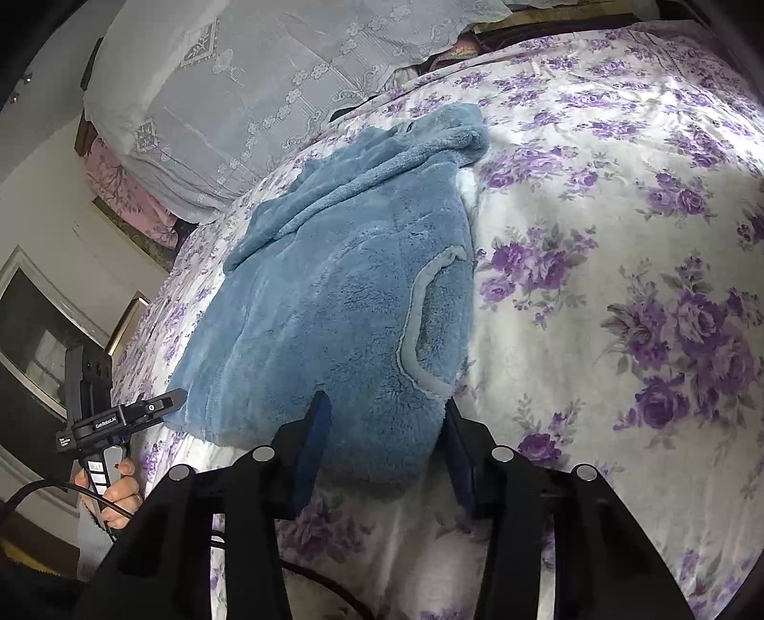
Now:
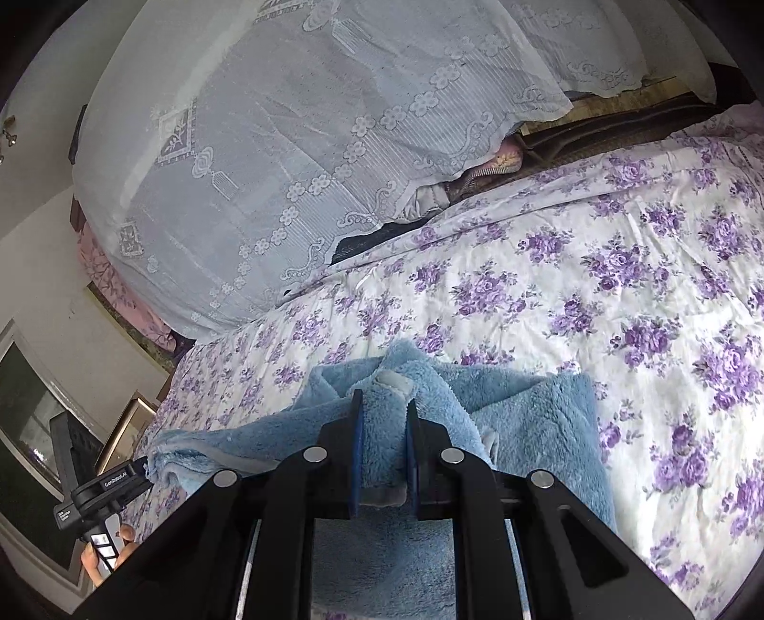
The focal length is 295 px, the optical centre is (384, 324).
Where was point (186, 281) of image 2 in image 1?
[197, 163]
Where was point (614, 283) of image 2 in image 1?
[512, 87]
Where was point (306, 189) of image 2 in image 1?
[309, 74]
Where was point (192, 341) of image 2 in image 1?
[195, 225]
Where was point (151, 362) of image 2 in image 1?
[152, 264]
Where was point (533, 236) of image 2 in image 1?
[464, 77]
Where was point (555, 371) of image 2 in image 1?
hidden
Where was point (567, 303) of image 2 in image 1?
[480, 100]
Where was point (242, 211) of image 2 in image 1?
[254, 96]
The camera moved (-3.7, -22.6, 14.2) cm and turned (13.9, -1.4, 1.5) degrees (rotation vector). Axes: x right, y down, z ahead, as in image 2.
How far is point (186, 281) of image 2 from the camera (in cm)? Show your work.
Same point in image 1: (197, 163)
Lens distortion: too large to triangulate
Estimated depth ≈ 80.5 cm
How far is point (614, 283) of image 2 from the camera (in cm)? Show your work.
Same point in image 1: (512, 87)
Lens distortion: too large to triangulate
Estimated depth ≈ 21.5 cm
